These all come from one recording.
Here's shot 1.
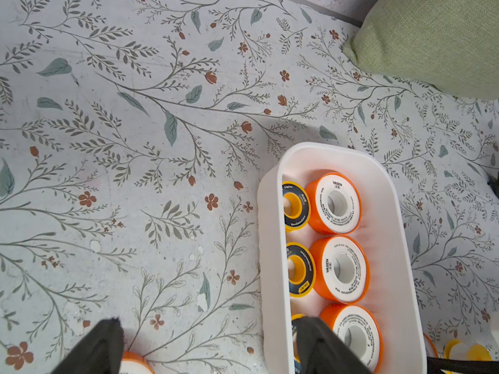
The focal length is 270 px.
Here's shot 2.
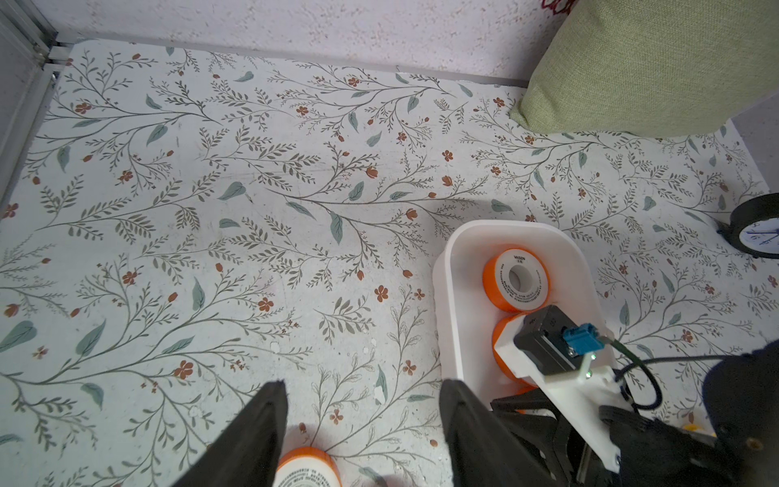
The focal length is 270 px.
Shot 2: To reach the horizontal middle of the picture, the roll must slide left.
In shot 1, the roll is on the right.
